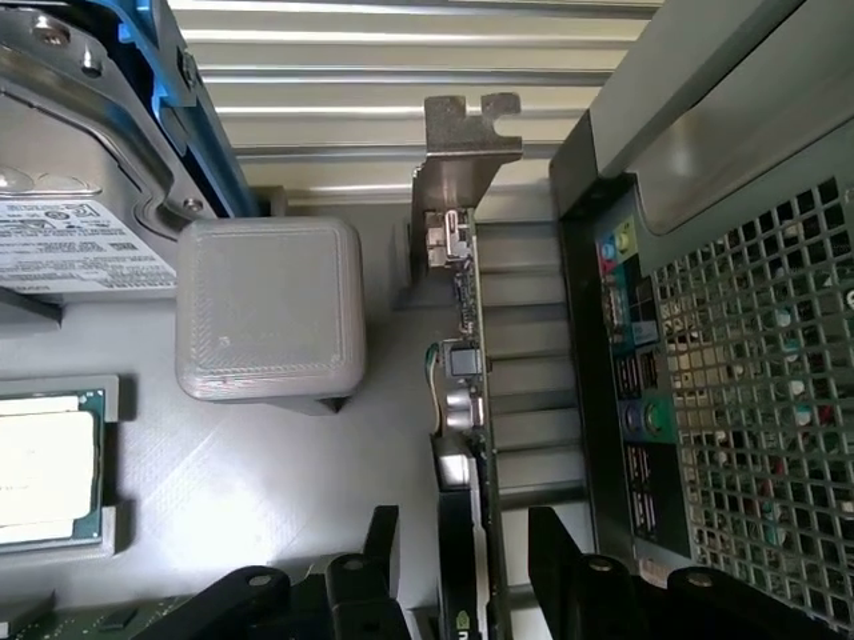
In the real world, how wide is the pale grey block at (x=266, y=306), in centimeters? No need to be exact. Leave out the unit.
3
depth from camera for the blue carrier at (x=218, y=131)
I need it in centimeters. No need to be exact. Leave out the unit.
13
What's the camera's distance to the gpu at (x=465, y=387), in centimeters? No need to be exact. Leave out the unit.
14
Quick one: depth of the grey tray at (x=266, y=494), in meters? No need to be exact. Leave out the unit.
0.20
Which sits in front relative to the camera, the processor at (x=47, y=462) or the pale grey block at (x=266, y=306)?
pale grey block
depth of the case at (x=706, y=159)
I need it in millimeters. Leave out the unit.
154
